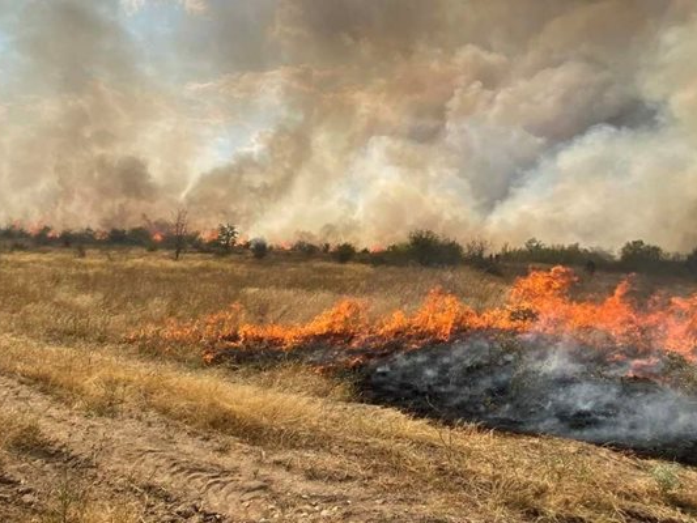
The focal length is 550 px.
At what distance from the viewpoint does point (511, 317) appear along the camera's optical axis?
14996mm

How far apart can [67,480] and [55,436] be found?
4.66ft

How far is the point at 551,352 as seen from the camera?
12.5 m

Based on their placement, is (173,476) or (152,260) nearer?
(173,476)

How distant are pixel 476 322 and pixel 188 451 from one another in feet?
31.3

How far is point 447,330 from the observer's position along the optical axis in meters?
14.3

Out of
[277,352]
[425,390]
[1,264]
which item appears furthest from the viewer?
[1,264]

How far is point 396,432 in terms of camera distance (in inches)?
336

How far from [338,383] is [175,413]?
183 inches

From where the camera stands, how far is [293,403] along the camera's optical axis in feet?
30.9

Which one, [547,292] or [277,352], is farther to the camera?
[547,292]

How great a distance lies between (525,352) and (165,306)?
39.1ft

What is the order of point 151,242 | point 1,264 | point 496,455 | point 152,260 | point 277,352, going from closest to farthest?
point 496,455 < point 277,352 < point 1,264 < point 152,260 < point 151,242

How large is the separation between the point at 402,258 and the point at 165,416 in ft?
122

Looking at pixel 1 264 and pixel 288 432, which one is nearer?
pixel 288 432

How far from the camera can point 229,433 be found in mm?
7927

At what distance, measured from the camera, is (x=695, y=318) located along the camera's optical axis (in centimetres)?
1378

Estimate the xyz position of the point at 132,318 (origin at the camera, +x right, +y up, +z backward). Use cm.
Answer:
(-667, -176, -1708)

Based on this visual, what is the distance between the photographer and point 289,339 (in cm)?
1507

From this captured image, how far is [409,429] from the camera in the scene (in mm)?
8832

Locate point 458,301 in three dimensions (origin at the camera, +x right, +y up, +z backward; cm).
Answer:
(385, -140, -1908)

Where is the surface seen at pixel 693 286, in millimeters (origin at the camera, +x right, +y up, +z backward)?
(14264, -1058, -22322)

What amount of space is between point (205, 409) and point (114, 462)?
1936 mm
